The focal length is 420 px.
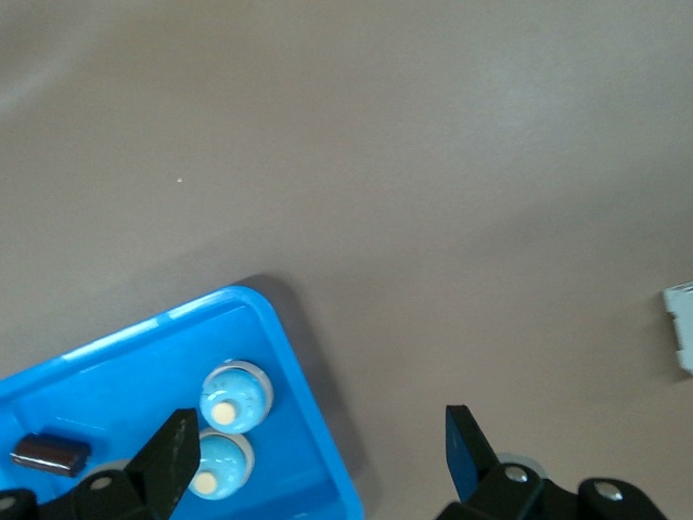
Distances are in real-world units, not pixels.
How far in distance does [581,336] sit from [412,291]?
152mm

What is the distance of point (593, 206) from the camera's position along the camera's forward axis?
13.70 inches

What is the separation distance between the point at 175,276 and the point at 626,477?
452 millimetres

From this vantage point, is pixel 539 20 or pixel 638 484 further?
pixel 638 484

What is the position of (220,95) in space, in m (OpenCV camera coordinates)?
(-0.110, -0.144, 0.367)

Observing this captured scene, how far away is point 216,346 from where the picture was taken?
39.5 centimetres

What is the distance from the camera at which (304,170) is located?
0.368 meters

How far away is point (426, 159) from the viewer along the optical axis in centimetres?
35.7

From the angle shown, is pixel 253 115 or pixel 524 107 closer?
pixel 524 107

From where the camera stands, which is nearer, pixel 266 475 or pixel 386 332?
pixel 386 332

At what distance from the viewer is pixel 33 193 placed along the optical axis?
0.396 m

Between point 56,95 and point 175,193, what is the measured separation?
14.0 cm

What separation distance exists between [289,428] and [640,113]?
410 millimetres

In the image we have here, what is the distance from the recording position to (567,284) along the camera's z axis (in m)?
0.358

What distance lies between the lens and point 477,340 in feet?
1.219

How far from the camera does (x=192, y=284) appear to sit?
1.284 ft

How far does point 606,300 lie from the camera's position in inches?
14.02

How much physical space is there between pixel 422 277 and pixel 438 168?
0.095 m

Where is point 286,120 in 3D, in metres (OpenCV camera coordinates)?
(-0.052, -0.121, 0.364)

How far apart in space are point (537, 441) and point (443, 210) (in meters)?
0.228

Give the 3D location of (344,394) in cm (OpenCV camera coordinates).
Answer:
(-0.2, 12.6, 39.0)
